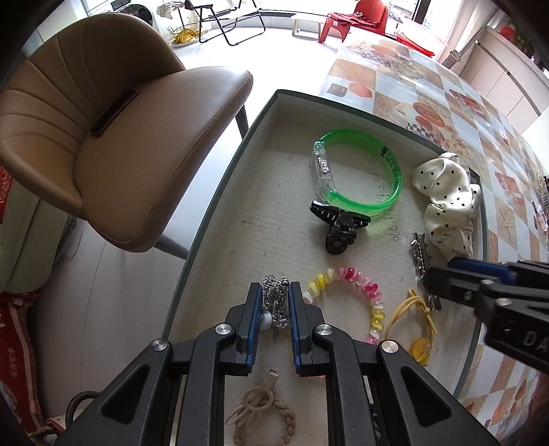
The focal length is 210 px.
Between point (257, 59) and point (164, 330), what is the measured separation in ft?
5.142

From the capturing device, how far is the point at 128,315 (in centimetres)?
65.1

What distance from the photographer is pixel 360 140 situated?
158 millimetres

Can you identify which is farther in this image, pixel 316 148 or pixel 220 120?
pixel 220 120

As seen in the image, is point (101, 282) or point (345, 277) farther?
point (101, 282)

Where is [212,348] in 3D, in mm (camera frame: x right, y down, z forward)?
(-24, 43, 69)

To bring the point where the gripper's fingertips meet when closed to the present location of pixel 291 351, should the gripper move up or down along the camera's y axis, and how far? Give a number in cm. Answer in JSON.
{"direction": "down", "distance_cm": 4.1}

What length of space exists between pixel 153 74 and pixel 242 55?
1.092m

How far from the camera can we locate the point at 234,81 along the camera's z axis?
0.381 metres

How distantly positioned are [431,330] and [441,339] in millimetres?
24

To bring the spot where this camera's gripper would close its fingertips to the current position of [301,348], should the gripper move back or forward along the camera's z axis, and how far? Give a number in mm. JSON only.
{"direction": "back", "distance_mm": 56}

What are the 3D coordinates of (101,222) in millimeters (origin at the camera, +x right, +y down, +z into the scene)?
(-321, -23, 290)

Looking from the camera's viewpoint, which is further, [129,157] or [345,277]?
[129,157]

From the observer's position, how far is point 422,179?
13.8 cm

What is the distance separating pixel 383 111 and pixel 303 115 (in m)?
0.113

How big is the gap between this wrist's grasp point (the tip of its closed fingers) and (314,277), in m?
0.026

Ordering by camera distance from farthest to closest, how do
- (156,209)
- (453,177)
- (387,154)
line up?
(156,209) > (387,154) > (453,177)

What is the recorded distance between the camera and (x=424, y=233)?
0.463 ft

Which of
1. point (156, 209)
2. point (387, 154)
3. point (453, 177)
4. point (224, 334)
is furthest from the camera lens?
point (156, 209)

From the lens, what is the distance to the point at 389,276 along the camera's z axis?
135 millimetres

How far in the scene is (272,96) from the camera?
14.5cm

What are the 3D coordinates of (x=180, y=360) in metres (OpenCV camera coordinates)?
(-0.037, 0.049, 0.065)

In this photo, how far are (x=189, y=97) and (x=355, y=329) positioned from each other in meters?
0.497

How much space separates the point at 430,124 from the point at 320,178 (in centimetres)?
19.5

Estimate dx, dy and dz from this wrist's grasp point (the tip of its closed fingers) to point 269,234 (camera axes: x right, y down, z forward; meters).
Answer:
(-0.005, -0.035, 0.014)

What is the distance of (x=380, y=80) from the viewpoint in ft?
0.684

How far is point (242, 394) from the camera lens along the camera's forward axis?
0.370 feet
